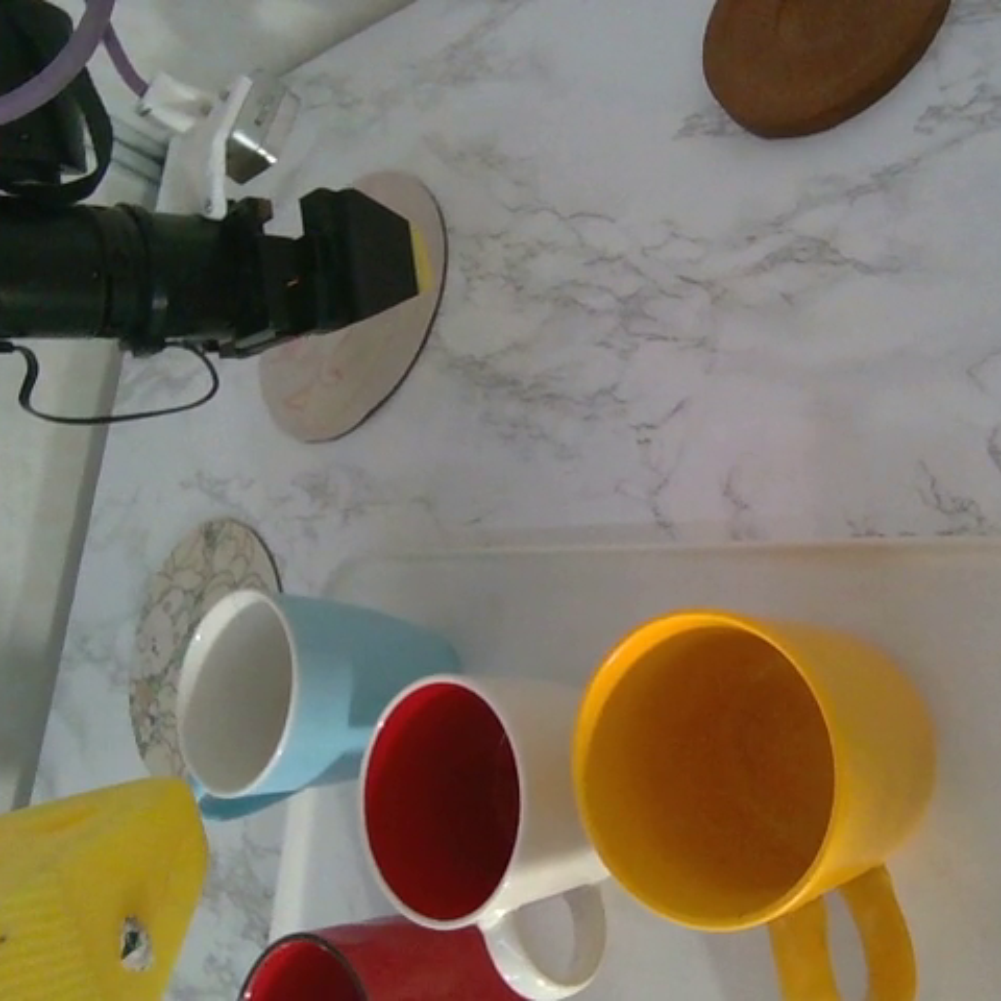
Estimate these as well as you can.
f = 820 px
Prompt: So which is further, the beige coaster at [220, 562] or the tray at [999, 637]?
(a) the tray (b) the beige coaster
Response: (b) the beige coaster

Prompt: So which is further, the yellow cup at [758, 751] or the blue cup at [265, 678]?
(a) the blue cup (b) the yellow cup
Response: (a) the blue cup

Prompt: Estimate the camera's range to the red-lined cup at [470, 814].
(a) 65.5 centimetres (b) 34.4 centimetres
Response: (b) 34.4 centimetres

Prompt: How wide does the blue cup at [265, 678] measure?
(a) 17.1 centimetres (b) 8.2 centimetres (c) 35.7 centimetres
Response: (b) 8.2 centimetres

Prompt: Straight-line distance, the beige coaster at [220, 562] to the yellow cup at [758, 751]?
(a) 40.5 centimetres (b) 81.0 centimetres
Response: (a) 40.5 centimetres

